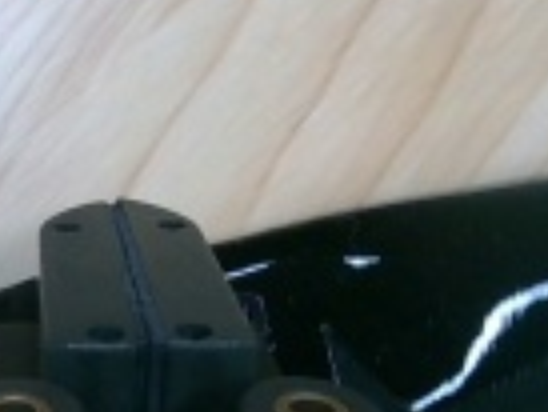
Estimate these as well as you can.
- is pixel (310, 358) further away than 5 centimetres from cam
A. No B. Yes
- B.
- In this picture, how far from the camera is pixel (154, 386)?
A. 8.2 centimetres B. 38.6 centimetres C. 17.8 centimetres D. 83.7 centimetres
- A.
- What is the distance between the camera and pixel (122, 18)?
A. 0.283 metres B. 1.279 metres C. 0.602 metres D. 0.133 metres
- D.
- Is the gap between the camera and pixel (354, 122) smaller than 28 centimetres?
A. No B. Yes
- B.
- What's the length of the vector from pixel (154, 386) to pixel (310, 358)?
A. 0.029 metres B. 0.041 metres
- A.
